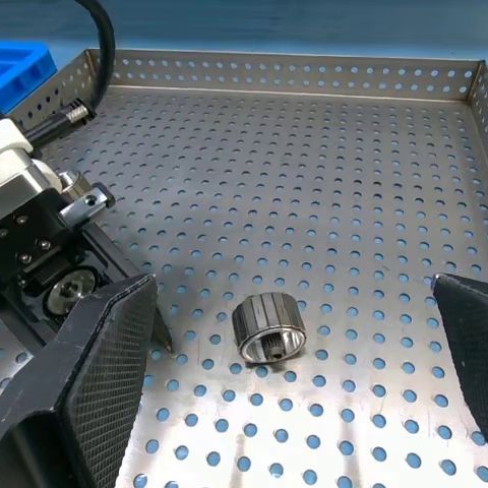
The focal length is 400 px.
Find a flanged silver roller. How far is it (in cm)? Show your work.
Pixel: (267, 322)
Endpoints: (261, 294), (276, 361)
Apparent span = √((276 − 261)² + (361 − 294)²) = 69 px
True span ≈ 3.4 cm
Depth = focal length × true span / apparent span = 400 × 3.4 / 69 = 19.7 cm
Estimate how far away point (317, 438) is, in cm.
18.3
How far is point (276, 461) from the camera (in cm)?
17.8
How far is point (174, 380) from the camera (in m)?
0.207
